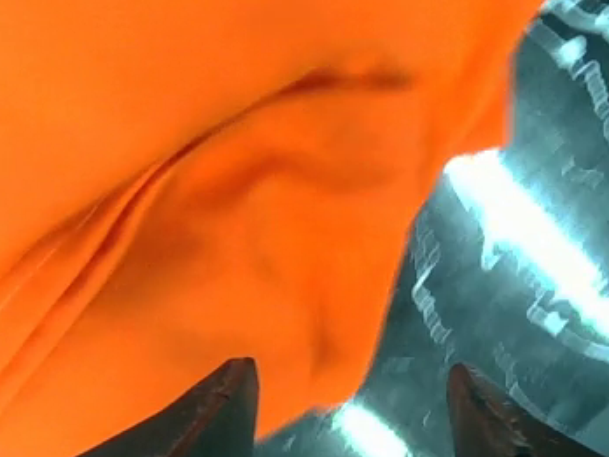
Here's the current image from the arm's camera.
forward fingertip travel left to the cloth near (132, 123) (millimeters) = 48
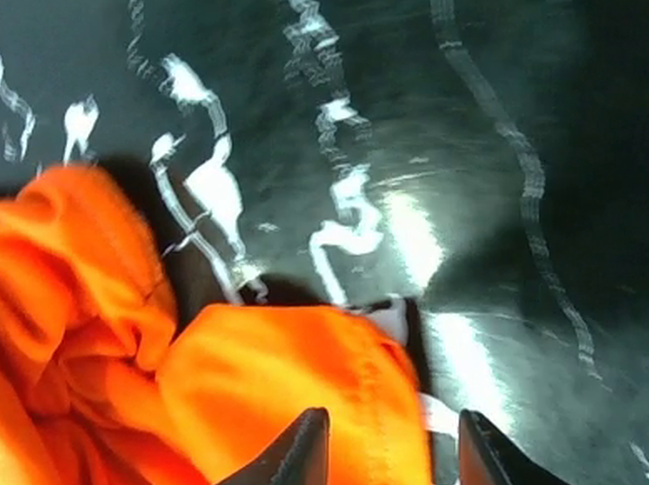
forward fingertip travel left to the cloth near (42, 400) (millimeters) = 33
